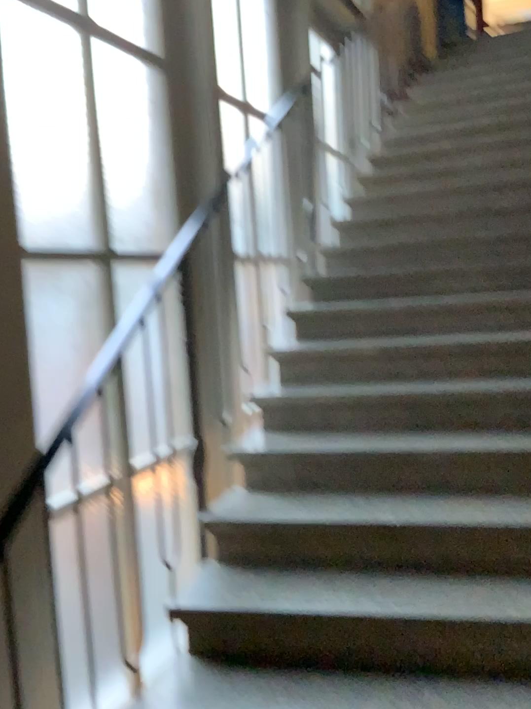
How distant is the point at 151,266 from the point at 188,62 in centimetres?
105

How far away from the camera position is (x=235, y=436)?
3700mm

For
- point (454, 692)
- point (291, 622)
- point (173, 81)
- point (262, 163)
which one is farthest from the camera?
point (262, 163)

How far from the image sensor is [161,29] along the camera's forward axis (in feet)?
11.9

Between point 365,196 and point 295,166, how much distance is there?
55cm

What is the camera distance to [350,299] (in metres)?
3.93

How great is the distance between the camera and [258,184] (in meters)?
3.93

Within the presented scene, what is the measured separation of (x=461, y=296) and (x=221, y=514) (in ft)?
5.36

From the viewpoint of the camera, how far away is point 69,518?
205 cm

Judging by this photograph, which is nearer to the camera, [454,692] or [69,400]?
[454,692]

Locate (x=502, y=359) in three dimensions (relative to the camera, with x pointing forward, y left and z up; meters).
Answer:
(3.22, -0.96, -0.02)

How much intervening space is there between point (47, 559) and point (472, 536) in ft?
4.10

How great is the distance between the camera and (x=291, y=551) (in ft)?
8.46

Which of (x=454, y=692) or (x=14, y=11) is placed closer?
(x=454, y=692)

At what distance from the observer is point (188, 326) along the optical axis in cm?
373

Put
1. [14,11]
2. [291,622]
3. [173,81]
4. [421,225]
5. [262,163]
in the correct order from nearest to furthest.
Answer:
[291,622], [14,11], [173,81], [262,163], [421,225]

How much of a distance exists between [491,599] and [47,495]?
123cm

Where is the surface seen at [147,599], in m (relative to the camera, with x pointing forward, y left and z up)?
(2.82, 0.41, -0.85)

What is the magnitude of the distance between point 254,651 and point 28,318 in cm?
127

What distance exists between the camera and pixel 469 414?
2.91 meters

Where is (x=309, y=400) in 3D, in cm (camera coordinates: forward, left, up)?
(328, -18, -19)

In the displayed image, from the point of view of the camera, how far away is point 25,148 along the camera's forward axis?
8.84 feet

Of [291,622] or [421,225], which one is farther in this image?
[421,225]
